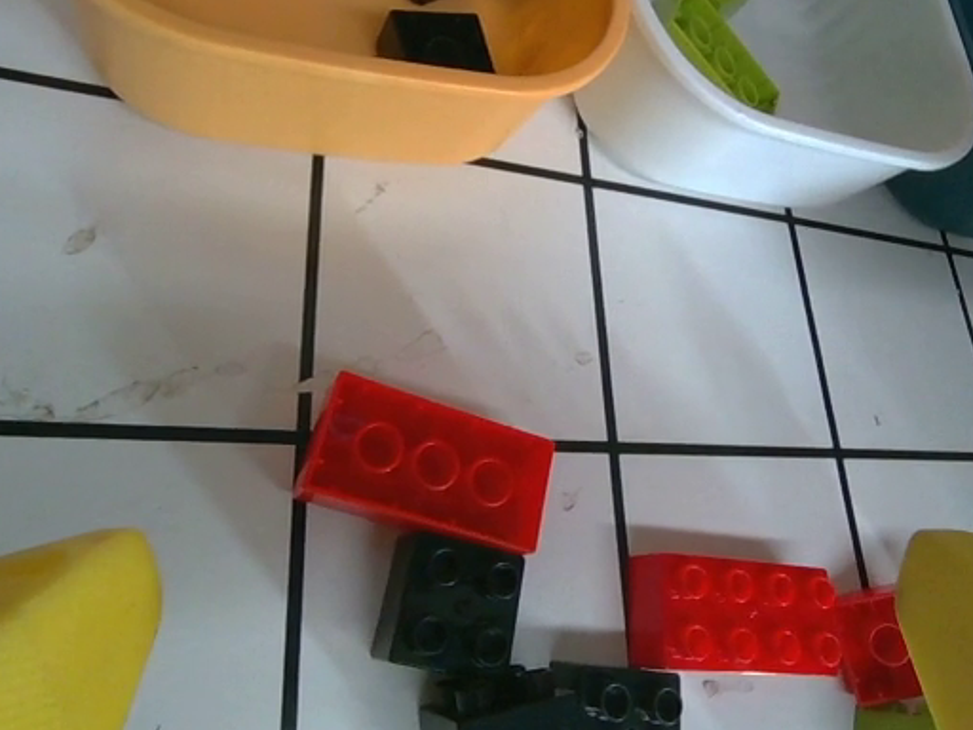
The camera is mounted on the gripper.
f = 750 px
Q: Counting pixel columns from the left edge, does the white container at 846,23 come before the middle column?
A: no
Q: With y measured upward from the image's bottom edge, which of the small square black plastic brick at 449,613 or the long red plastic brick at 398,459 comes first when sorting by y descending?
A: the long red plastic brick
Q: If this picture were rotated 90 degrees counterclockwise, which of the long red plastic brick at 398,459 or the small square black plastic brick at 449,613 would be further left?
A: the long red plastic brick
